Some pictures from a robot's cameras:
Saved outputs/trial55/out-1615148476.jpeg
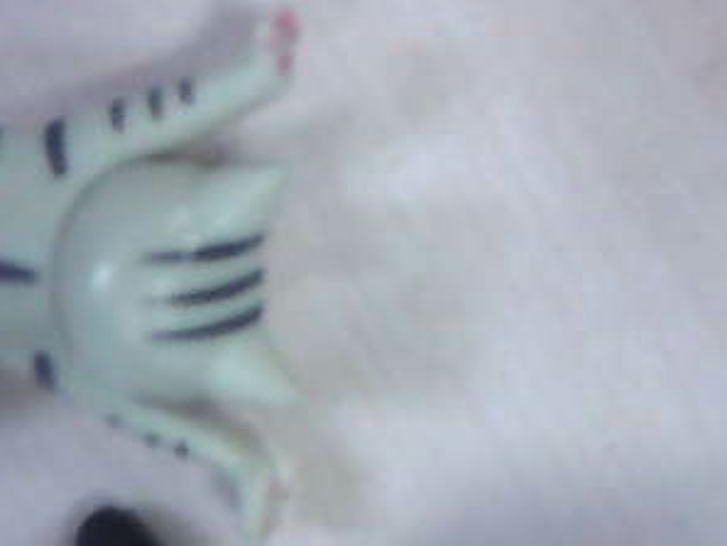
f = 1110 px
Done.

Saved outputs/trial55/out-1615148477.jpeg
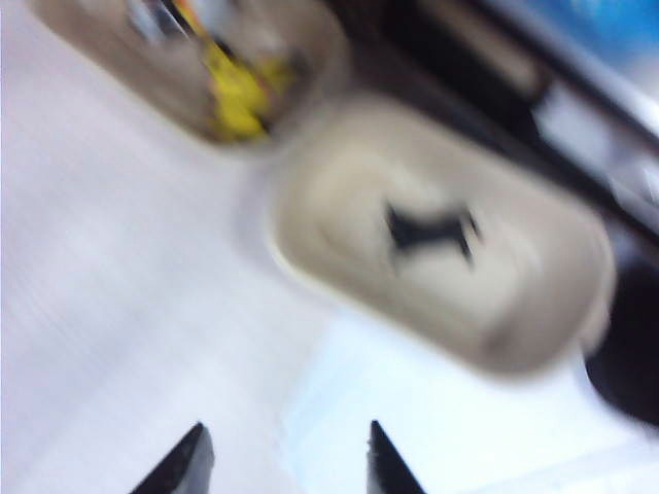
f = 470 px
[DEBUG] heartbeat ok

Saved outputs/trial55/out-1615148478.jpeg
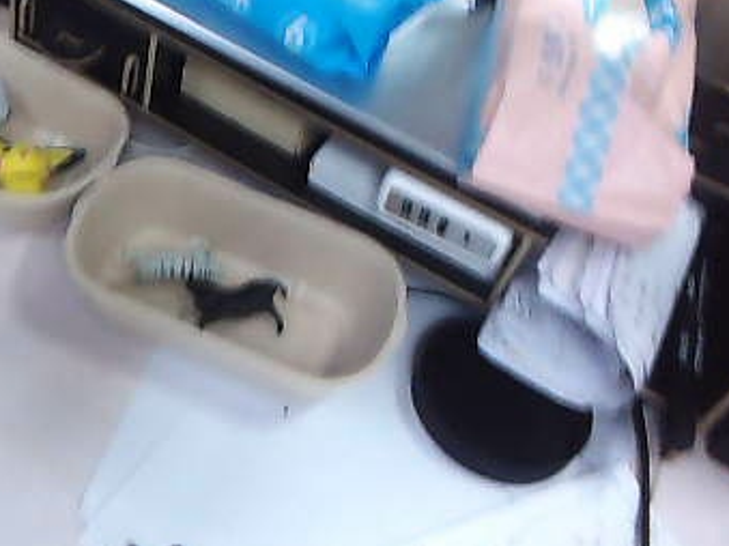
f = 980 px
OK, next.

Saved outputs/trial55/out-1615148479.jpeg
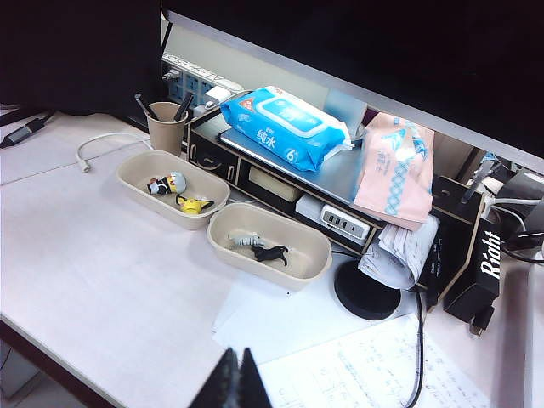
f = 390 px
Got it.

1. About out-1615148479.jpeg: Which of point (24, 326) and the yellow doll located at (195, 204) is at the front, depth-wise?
Closer: point (24, 326)
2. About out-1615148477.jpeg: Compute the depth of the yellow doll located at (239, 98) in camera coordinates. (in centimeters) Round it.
I'd say 28 centimeters.
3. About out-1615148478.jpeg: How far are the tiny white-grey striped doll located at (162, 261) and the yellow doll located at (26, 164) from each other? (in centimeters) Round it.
Estimated: 10 centimeters.
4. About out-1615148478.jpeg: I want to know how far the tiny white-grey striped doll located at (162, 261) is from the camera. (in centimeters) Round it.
The camera is 56 centimeters from the tiny white-grey striped doll located at (162, 261).
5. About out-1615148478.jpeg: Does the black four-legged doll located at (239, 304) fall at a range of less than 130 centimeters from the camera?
yes
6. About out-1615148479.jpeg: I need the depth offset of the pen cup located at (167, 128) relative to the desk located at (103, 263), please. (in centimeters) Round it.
Something like 15 centimeters.
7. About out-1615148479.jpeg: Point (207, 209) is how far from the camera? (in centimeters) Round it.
Looks like 66 centimeters.
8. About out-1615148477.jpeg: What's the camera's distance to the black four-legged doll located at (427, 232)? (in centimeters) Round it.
Maybe 29 centimeters.
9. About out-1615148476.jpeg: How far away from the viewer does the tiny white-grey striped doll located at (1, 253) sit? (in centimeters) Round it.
The tiny white-grey striped doll located at (1, 253) sits about 9 centimeters away.
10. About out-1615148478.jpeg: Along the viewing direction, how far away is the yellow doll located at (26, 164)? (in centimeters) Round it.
Its depth is about 57 centimeters.
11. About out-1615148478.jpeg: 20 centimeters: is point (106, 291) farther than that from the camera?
yes
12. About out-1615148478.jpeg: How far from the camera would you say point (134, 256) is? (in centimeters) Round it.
I'd say 57 centimeters.
